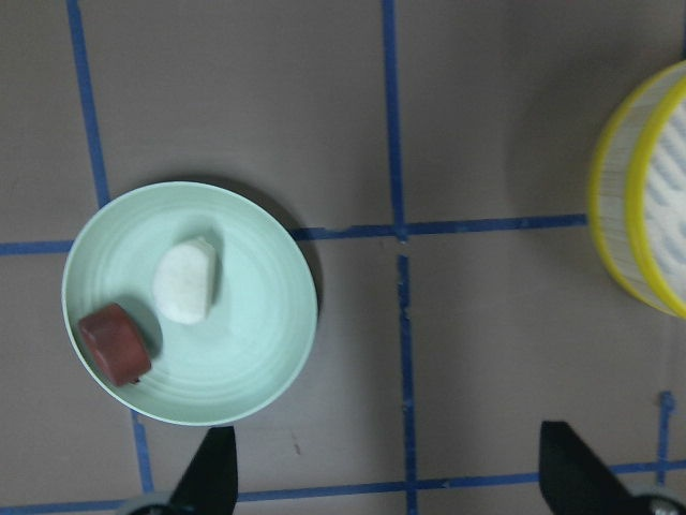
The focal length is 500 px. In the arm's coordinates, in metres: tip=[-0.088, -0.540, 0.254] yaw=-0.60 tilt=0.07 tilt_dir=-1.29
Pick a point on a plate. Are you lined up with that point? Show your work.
Plate: pixel (220, 367)
Spot straight below the gripper: (346, 278)
Gap right in the picture ~ -0.113 m
Gap up in the picture ~ -0.075 m
Picture right, in the arm's axes = (cos(yaw), sin(yaw)) = (cos(-0.60), sin(-0.60)) = (0.825, -0.565)
Picture up, in the arm's axes = (-sin(yaw), cos(yaw)) = (0.565, 0.825)
Move = gap right * picture right + gap up * picture up = -0.113 * (0.825, -0.565) + (-0.075) * (0.565, 0.825) = (-0.136, 0.002) m
Target = tip + move = (-0.088, -0.540) + (-0.136, 0.002) = (-0.224, -0.538) m
Distance to move = sqrt((-0.136)**2 + 0.002**2) = 0.136 m
Lined up (within 0.02 m)? 0.136 >= 0.02, so no
